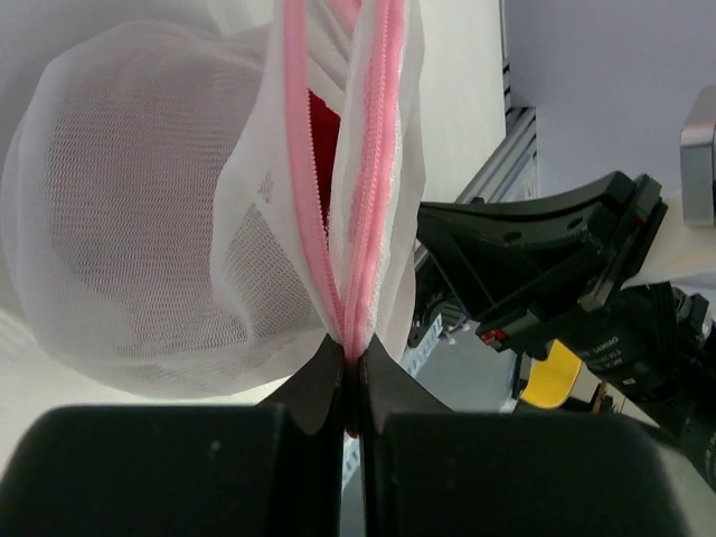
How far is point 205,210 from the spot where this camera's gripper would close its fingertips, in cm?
6.3

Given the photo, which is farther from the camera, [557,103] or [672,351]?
[557,103]

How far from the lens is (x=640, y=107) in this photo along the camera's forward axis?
0.558 m

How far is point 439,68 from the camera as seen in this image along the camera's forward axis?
15.99 inches

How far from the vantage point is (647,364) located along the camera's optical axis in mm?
209

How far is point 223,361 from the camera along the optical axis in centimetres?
15.9

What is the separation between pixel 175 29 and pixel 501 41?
16.74 inches

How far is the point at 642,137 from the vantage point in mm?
581

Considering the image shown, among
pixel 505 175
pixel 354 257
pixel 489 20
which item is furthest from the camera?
pixel 505 175

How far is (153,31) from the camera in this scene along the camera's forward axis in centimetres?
19.0

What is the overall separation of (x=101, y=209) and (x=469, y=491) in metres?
0.150

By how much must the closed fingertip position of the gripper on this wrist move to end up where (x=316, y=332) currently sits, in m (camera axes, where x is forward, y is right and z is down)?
(0.004, -0.012, 0.003)

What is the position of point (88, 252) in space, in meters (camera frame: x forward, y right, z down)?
(0.144, -0.089, -0.006)

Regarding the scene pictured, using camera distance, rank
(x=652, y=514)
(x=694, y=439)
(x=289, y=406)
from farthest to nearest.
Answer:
(x=694, y=439)
(x=289, y=406)
(x=652, y=514)

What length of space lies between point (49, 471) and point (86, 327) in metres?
0.142

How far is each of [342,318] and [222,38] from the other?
0.182 m

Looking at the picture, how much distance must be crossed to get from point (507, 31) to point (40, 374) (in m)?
0.631

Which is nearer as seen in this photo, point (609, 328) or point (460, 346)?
point (609, 328)

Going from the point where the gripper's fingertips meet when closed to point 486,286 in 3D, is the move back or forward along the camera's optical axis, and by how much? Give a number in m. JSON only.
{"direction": "forward", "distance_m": 0.103}

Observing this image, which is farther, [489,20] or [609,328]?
[489,20]

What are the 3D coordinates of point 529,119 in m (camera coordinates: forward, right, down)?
(0.634, 0.247, -0.220)

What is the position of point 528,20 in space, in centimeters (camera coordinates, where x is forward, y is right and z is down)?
(55.9, 21.8, -32.2)

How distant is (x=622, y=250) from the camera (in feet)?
0.628

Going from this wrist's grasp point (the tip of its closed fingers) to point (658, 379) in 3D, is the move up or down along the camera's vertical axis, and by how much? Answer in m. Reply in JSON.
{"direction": "down", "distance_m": 0.034}

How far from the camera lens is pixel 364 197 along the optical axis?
11.2 centimetres

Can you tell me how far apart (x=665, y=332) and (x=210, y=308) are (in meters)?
0.203

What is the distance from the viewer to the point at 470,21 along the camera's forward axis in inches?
17.08
